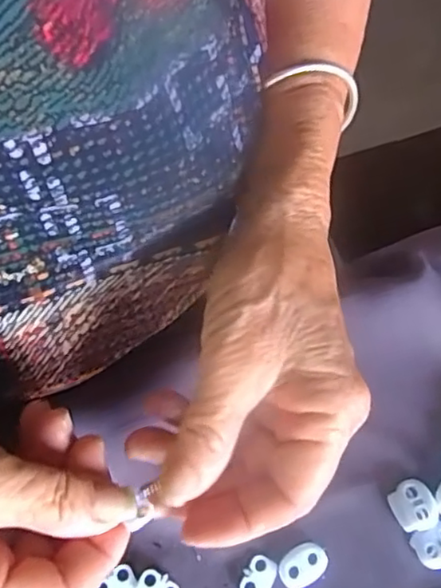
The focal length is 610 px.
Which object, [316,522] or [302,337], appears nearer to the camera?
[302,337]

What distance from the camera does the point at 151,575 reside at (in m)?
0.260

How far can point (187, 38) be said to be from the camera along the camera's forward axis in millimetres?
198

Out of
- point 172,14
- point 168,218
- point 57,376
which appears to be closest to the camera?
point 172,14

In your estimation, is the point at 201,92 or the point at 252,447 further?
the point at 252,447

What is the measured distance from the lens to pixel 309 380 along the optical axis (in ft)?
0.712

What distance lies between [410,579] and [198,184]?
19.6 centimetres

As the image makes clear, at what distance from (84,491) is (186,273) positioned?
0.334ft

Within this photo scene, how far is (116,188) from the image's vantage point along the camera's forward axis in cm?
20.9

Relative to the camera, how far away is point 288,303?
8.58 inches

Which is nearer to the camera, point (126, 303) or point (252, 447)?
point (252, 447)

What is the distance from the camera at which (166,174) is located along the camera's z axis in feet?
0.703

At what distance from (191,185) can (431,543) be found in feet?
0.622

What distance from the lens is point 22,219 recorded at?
0.212m

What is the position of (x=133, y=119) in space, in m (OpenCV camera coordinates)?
(-0.027, -0.053, 0.191)

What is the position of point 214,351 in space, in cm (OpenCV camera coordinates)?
(-0.2, 2.1, 21.8)

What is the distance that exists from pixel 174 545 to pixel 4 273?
0.140 metres

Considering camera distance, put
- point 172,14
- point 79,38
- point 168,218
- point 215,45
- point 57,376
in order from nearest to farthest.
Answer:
point 79,38 → point 172,14 → point 215,45 → point 168,218 → point 57,376

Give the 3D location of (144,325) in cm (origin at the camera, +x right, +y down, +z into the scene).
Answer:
(-3.4, 1.4, 27.2)

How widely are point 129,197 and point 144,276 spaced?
0.055 metres

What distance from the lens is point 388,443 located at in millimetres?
291

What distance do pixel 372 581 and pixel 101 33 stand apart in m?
0.242

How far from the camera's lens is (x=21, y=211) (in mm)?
209
